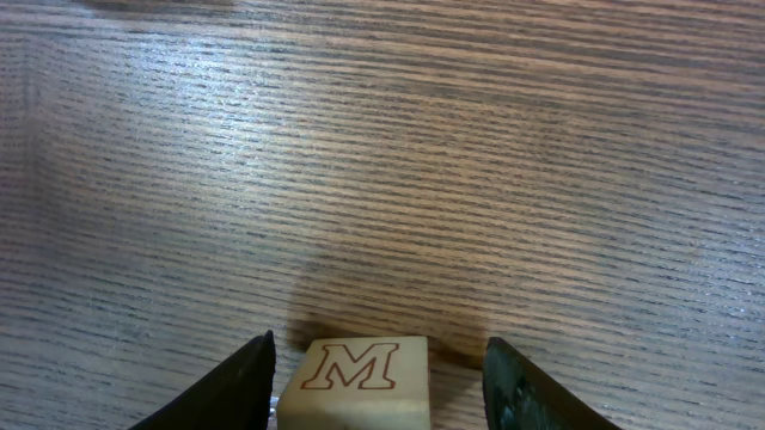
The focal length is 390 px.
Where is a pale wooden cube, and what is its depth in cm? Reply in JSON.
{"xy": [356, 387], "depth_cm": 7.9}
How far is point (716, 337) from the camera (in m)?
0.094
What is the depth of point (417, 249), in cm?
9.9
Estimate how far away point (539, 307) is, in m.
0.098
